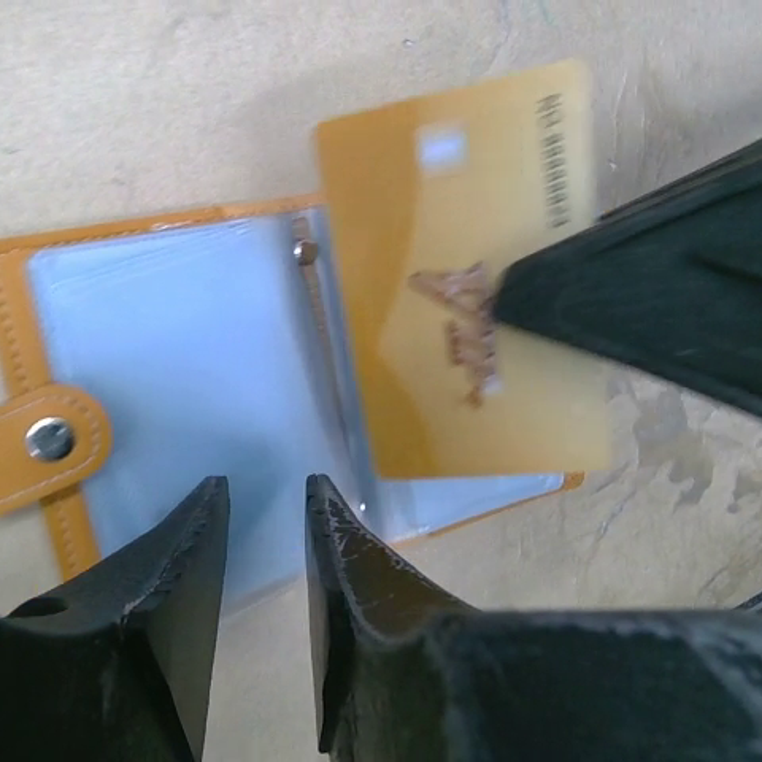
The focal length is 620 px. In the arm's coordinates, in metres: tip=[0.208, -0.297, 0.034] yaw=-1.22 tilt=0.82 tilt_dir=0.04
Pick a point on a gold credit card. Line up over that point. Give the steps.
Gold credit card: at (453, 183)
Spot straight below the gripper: (252, 480)
Gap right in the picture ≈ 0.031 m
Gap up in the picture ≈ 0.068 m
Picture right, in the arm's axes = (cos(yaw), sin(yaw)) = (cos(-1.22), sin(-1.22)) = (0.344, -0.939)
Picture up, in the arm's axes = (-sin(yaw), cos(yaw)) = (0.939, 0.344)
Move = gap right * picture right + gap up * picture up = 0.031 * (0.344, -0.939) + 0.068 * (0.939, 0.344) = (0.075, -0.006) m
Goal = tip + move = (0.208, -0.297) + (0.075, -0.006) = (0.283, -0.303) m
Length of the move = sqrt(0.075^2 + (-0.006)^2) = 0.075 m
Lined up before the move (within 0.02 m)? 0.075 >= 0.02, so no
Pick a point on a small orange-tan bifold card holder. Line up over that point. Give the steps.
Small orange-tan bifold card holder: at (265, 345)
Spot straight below the gripper: (252, 480)
Gap right in the picture ≈ 0.002 m
Gap up in the picture ≈ 0.035 m
Picture right, in the arm's axes = (cos(yaw), sin(yaw)) = (cos(-1.22), sin(-1.22)) = (0.344, -0.939)
Picture up, in the arm's axes = (-sin(yaw), cos(yaw)) = (0.939, 0.344)
Move = gap right * picture right + gap up * picture up = 0.002 * (0.344, -0.939) + 0.035 * (0.939, 0.344) = (0.034, 0.010) m
Goal = tip + move = (0.208, -0.297) + (0.034, 0.010) = (0.242, -0.287) m
Length of the move = sqrt(0.034^2 + 0.010^2) = 0.035 m
Lined up before the move (within 0.02 m)? 0.035 >= 0.02, so no
